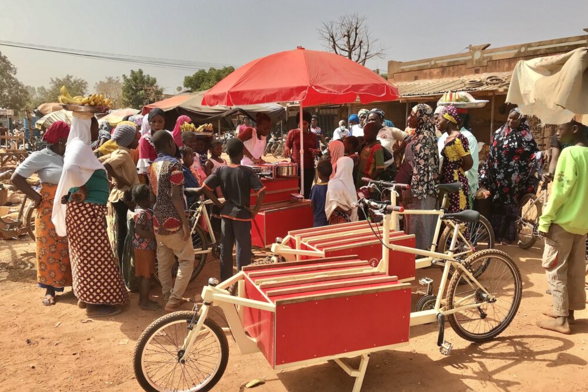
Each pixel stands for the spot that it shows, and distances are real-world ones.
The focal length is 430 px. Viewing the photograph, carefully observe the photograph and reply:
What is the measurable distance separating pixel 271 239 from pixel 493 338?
308 cm

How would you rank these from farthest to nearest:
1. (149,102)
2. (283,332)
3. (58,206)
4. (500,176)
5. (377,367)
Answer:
(149,102) > (500,176) > (58,206) > (377,367) > (283,332)

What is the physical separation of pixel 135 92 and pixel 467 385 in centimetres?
4565

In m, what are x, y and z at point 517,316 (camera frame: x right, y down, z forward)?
(2.36, 1.27, 4.58)

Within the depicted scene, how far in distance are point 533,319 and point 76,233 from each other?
4.83 meters

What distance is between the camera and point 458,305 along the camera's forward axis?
3762 millimetres

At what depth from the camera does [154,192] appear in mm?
4430

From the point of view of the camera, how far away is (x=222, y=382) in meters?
3.43

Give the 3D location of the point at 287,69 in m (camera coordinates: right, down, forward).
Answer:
(-0.09, -1.73, 5.93)

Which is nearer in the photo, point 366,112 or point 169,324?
point 169,324

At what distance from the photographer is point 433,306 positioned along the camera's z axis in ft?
12.7

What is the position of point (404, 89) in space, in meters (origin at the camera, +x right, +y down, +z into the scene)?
(4.57, -4.38, 17.88)

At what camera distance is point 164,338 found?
11.4ft

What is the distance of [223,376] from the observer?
3.50 m

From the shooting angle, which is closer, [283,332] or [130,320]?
[283,332]

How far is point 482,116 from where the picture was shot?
16.1 m

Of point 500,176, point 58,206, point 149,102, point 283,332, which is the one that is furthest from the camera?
point 149,102

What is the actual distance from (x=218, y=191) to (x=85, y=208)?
8.28 feet

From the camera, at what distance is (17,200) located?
11.9 meters

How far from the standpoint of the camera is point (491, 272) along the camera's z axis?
4.18 metres

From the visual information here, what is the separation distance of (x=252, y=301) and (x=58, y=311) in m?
3.20

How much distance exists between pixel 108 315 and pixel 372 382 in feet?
9.63

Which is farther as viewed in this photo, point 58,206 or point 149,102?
point 149,102
